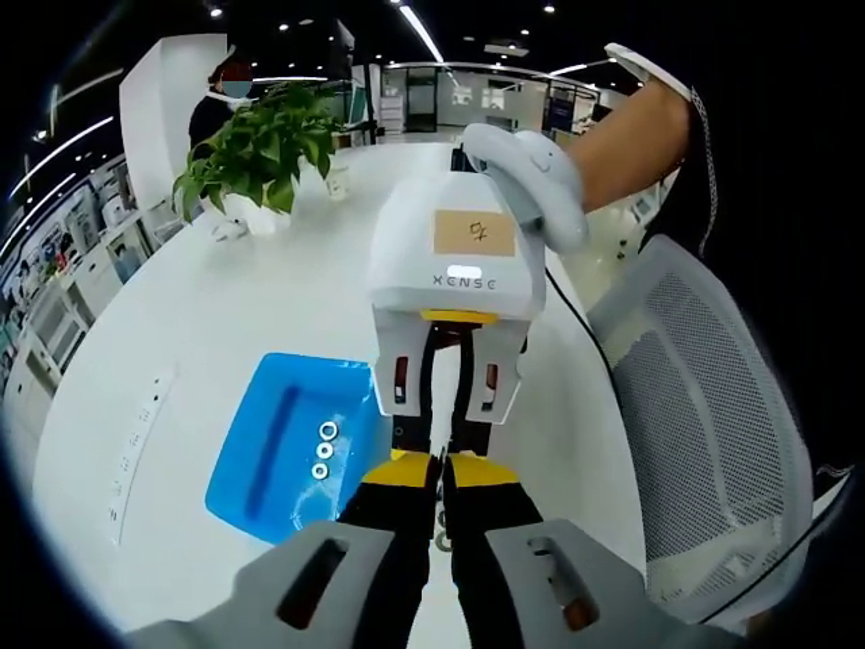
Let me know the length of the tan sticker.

I'd put the tan sticker at 25 mm.

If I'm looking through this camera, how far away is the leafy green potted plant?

About 385 mm.

